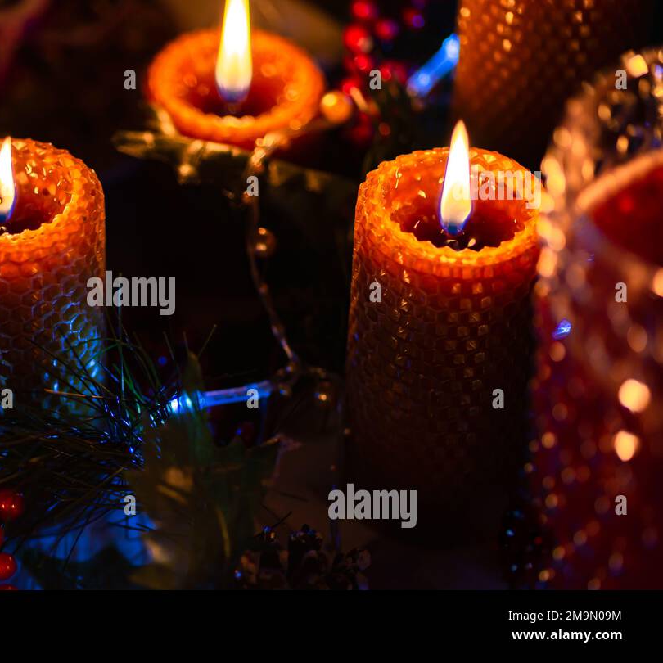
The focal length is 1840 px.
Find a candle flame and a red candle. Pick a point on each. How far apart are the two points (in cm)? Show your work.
Candle flame: pixel (457, 183), depth: about 45.5 cm
Red candle: pixel (439, 329), depth: about 45.4 cm
Difference across the image: about 3.6 cm
Depth difference = 45.5 - 45.4 = 0.1 cm
Straight-line distance = sqrt(difference across the image^2 + depth difference^2) = sqrt(3.6^2 + 0.1^2) = 3.6 cm
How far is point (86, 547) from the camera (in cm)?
50.0
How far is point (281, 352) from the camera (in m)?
0.53
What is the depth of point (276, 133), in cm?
52.8
